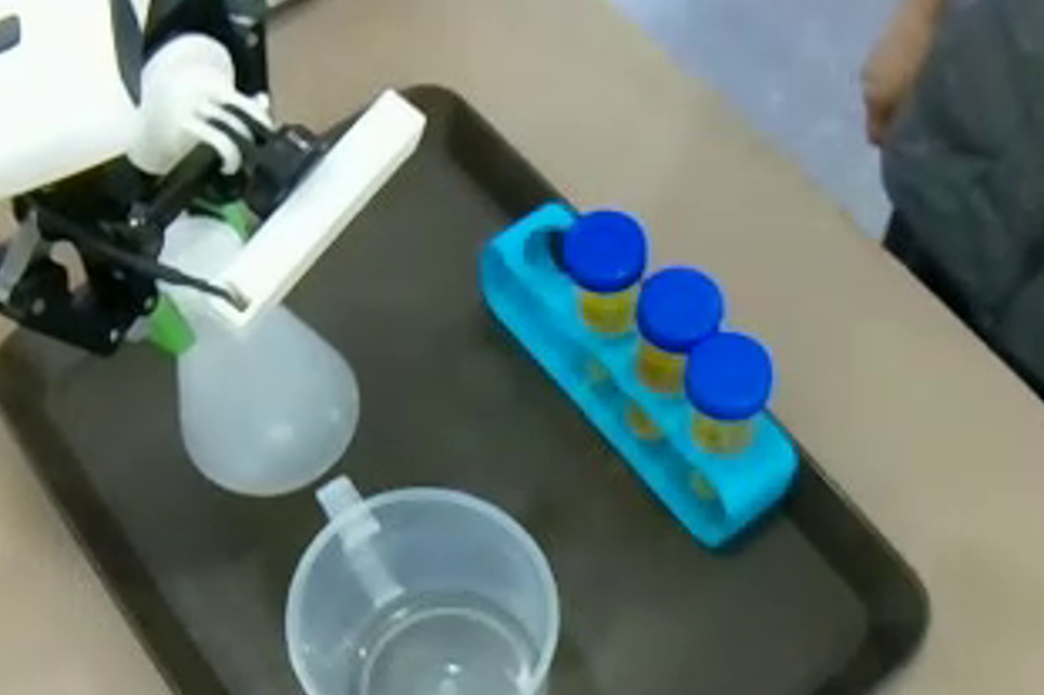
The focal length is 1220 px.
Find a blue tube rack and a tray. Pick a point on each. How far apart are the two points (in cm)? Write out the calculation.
Blue tube rack: pixel (713, 495), depth ≈ 52.2 cm
Tray: pixel (706, 663), depth ≈ 53.0 cm
Gap in the image plane ≈ 7.4 cm
Depth gap = 53.0 - 52.2 = 0.8 cm
Distance = √(gap in the image plane² + depth gap²) = √(7.4² + 0.8²) = 7.4 cm
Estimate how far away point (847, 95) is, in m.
1.807
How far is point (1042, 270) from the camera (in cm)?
63.3
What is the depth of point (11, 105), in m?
0.263
